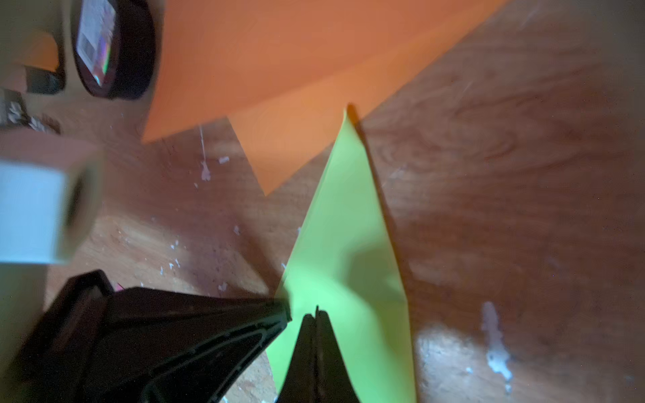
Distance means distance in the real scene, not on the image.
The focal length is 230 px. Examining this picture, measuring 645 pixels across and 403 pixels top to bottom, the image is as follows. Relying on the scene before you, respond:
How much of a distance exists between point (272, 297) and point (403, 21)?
14.8 centimetres

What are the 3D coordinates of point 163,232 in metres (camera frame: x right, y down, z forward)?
(-0.132, 0.028, 0.196)

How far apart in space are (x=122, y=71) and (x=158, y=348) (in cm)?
17.4

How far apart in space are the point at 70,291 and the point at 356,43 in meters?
0.170

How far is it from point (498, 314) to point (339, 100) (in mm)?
104

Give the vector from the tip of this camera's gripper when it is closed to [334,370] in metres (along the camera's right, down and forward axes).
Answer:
(0.005, -0.004, -0.030)

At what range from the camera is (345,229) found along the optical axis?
0.112 metres

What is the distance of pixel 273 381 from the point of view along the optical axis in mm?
149

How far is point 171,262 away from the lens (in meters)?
0.195

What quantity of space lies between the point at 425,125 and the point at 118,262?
1.067ft

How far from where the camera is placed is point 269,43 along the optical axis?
0.121 metres

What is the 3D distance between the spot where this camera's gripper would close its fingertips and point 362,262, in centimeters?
3.4

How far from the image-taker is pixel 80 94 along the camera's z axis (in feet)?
0.817

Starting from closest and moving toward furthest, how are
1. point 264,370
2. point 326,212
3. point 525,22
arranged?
point 525,22
point 326,212
point 264,370

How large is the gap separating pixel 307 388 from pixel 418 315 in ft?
0.203

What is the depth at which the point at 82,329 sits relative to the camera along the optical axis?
0.296ft

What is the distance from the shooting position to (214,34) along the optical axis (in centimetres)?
14.0

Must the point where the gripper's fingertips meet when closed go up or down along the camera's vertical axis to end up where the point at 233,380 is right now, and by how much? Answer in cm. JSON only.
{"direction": "down", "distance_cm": 3.8}

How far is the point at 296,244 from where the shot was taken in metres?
0.128

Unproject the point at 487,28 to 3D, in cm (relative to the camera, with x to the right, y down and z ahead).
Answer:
(6.0, -5.4, 7.8)

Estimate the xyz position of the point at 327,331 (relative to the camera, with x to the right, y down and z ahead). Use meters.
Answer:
(0.004, 0.045, 0.081)

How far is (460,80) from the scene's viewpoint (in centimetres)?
8.3

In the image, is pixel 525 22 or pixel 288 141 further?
pixel 288 141

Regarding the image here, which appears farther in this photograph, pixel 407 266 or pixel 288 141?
pixel 288 141

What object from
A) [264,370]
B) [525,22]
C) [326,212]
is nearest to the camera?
[525,22]

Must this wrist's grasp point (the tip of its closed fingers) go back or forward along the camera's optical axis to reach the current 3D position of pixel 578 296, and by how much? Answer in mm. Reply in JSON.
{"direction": "back", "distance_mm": 21}
